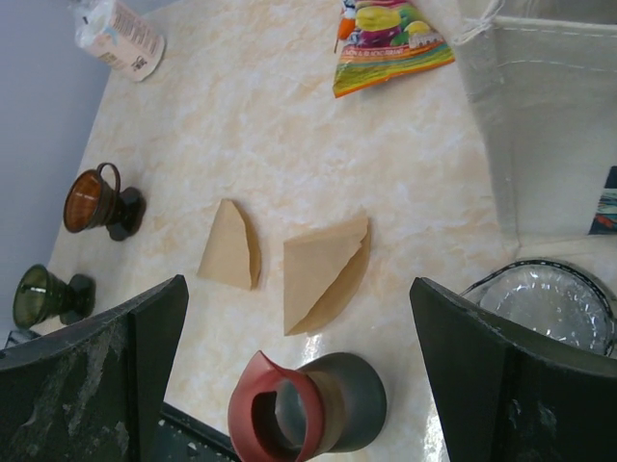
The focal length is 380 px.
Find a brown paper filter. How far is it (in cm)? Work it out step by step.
Position in the image: (326, 260)
Edges: (326, 229), (326, 323)
Size in the image = 323 - 229 = 94 px
Physical size: about 10.5 cm
Depth = focal length * physical size / size in the image = 380 * 10.5 / 94 = 42.4 cm
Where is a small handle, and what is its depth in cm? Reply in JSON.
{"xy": [117, 190], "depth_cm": 63.5}
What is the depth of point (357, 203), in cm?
42.4
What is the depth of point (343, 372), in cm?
33.0
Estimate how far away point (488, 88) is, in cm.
14.0
